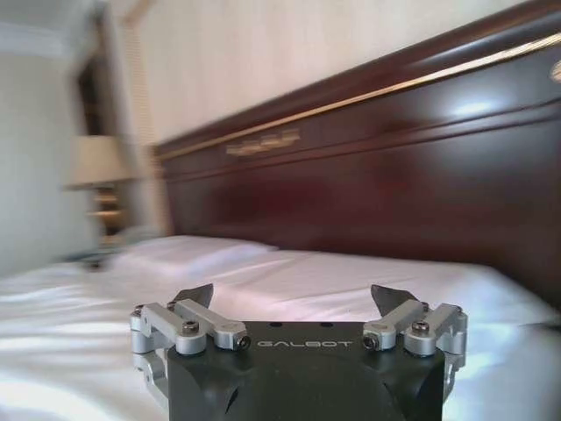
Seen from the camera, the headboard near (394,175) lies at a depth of 943mm.
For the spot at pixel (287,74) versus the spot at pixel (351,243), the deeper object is the spot at pixel (287,74).
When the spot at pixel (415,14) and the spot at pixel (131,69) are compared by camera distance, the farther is the spot at pixel (131,69).
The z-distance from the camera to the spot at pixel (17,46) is 3269mm.
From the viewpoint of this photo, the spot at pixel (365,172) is 1000mm away.
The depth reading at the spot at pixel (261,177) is 1313mm.
